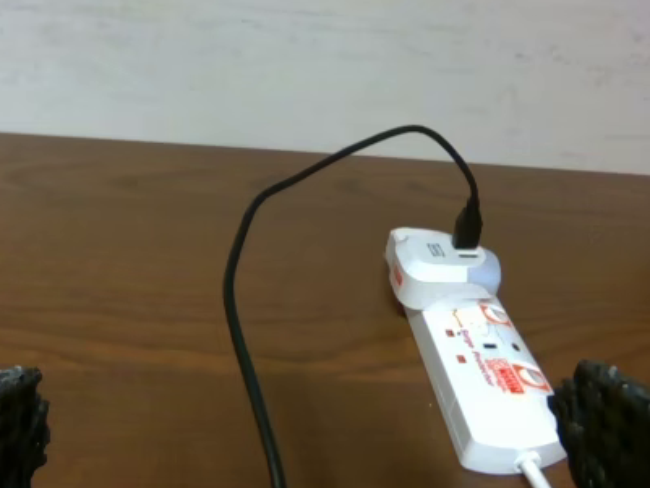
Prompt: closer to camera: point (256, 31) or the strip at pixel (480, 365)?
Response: strip at pixel (480, 365)

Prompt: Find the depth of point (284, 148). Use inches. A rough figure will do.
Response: 24

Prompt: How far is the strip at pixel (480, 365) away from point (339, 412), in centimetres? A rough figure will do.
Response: 9

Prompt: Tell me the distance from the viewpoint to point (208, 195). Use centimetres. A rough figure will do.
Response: 52

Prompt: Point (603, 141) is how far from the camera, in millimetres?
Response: 659

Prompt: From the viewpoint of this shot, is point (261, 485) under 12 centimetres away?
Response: no

